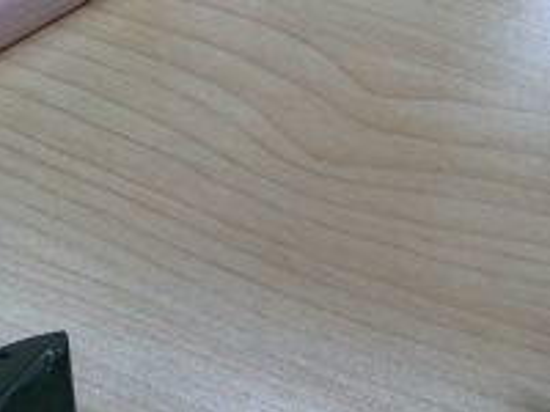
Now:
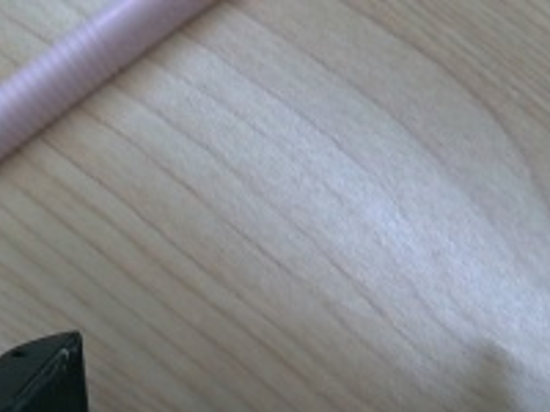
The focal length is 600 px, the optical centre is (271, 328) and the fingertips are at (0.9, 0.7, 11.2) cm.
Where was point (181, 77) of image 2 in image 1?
[59, 50]
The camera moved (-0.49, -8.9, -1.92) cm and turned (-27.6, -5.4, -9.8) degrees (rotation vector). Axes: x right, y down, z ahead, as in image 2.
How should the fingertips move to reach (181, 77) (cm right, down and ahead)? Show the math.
Match in image 1: (59, 50)
Lens distortion: small
With the camera's turn undone = (59, 50) rotated by (27.6, 5.4, 9.8) degrees = (138, -482)
Shift in y = -482 - 77 = -559 px
Pixels from centre = -482 - 328 = -810 px
Depth = (focal length * move down - pixels from centre * move ahead) / shift = (600 * (-8.9) - (-810) * (-1.92)) / (-559) = (-5340 - 1555.2) / (-559) = -6895.2 / (-559) = 12.3 cm
Right of the camera = (x - centre x) * depth / focal length = (181 - 271) * 12.3 / 600 = -1.8 cm
Down from the camera = (y - centre y) * depth / focal length = (77 - 328) * 12.3 / 600 = -5.1 cm
From the fingertips = (right, down, depth) - fingertips = (-1.8, -5.1, 12.3) - (0.9, 0.7, 11.2) = (-2.7, -5.8, 1.1) cm
Between the fingers? no
